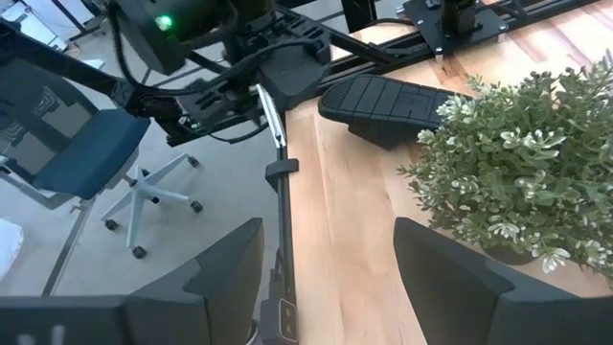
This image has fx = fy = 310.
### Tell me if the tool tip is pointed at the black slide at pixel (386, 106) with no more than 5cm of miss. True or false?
false

